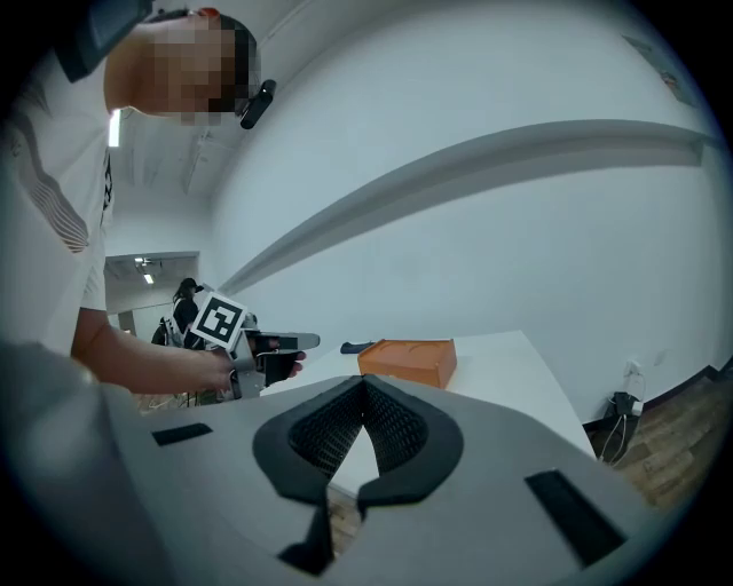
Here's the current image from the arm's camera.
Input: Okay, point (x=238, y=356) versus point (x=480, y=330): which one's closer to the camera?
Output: point (x=238, y=356)
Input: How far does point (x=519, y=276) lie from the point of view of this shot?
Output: 22.4 inches
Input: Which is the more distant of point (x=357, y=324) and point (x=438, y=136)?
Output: point (x=357, y=324)
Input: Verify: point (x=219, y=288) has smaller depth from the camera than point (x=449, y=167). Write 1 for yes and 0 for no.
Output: 0
